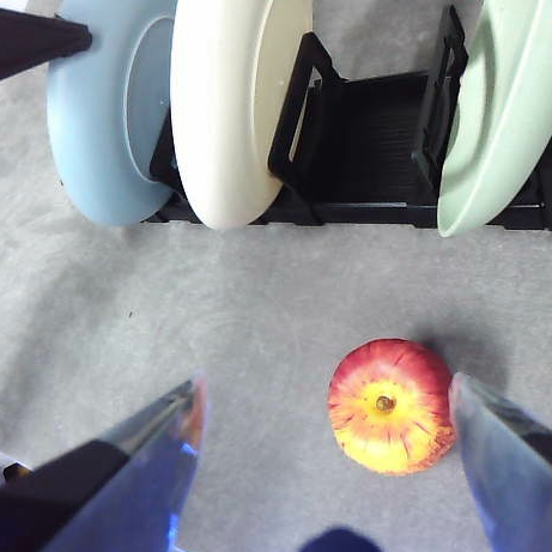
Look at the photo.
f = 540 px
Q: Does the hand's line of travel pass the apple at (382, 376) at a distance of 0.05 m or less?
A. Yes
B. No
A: B
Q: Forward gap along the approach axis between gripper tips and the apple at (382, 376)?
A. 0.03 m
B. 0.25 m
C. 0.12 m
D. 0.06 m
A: C
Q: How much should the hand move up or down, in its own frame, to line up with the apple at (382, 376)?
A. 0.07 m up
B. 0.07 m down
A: B
